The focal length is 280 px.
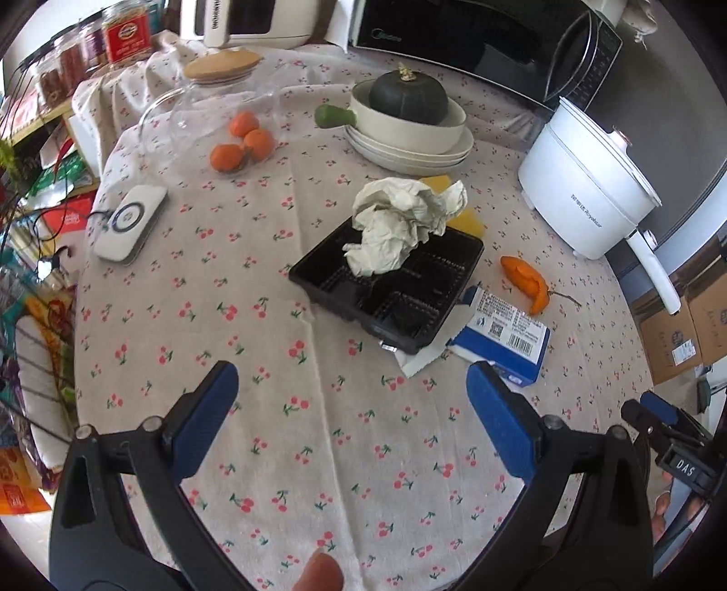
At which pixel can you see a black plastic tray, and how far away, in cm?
[390, 292], 20.0 cm

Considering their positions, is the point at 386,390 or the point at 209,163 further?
the point at 209,163

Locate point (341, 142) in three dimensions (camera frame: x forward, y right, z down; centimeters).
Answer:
(32.8, -1.4, -18.6)

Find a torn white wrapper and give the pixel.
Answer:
[422,359]

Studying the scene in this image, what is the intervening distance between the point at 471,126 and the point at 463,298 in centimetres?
36.7

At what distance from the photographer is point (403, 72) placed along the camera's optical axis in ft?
0.851

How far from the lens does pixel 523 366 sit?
0.639 feet

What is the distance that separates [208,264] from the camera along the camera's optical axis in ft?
0.731

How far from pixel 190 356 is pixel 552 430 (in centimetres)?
22.3

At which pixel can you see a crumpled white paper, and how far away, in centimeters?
[403, 222], 20.0 centimeters

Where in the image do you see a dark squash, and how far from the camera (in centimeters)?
[409, 98], 26.3 centimeters

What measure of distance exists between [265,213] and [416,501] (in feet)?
0.945

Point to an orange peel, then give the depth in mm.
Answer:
(527, 282), 250 mm

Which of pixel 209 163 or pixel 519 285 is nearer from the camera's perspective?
pixel 519 285

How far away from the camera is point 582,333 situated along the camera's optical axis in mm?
259

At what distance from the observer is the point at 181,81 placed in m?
0.273

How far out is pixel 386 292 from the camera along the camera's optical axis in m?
0.200

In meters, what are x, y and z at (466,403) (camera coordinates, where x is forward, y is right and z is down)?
(0.207, 0.097, 0.099)

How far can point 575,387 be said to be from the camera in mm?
217

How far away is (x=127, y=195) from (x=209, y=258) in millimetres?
146

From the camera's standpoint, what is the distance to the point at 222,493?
14.1 centimetres

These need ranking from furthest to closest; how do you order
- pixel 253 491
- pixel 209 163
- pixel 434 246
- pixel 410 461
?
1. pixel 209 163
2. pixel 434 246
3. pixel 410 461
4. pixel 253 491
